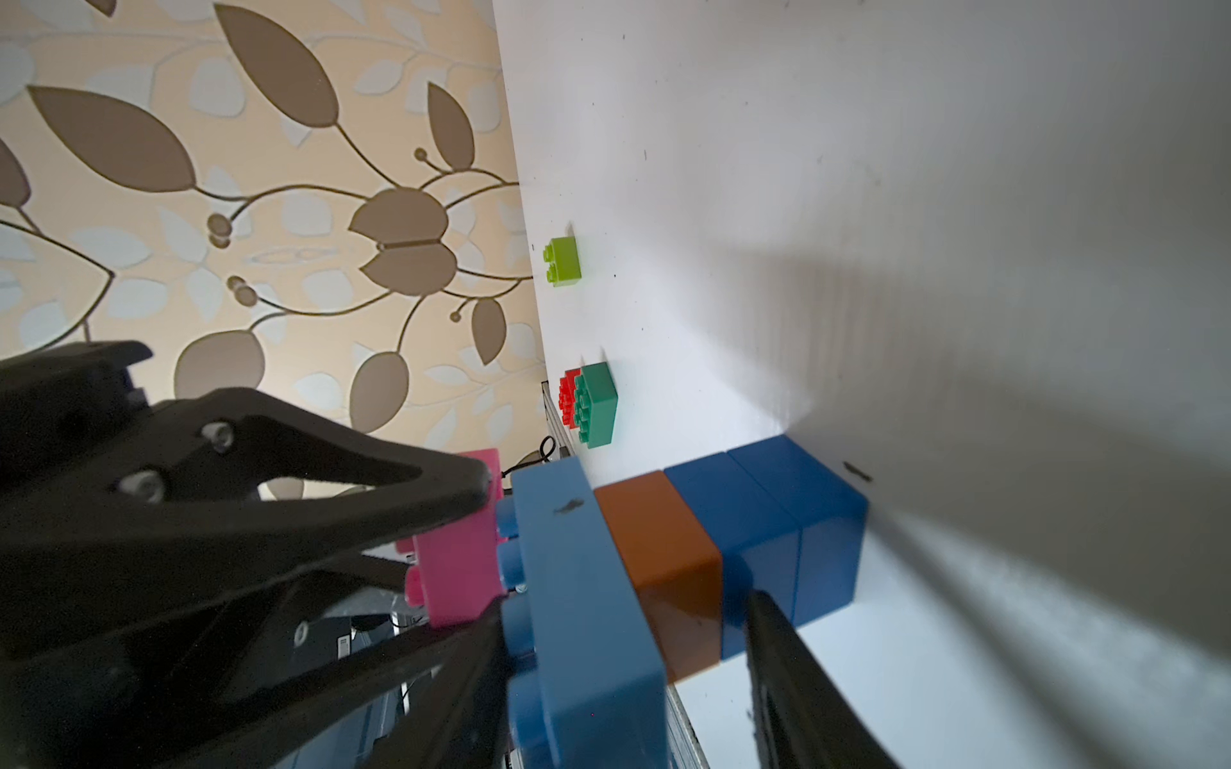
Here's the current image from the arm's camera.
Q1. Please tell me the depth of the orange block as seen from the camera. Answer in cm. Digits only.
A1. 8.2

Q2. How much jaw opening does the orange block require in cm? Digits only.
A2. 1.8

Q3. The orange block at pixel 673,559 and the green brick at pixel 596,388: distance in cm? Digits only.
A3. 21.1

